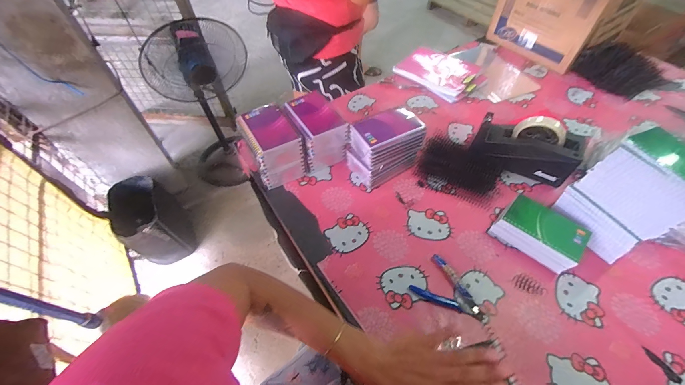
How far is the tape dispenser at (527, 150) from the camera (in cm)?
64.8
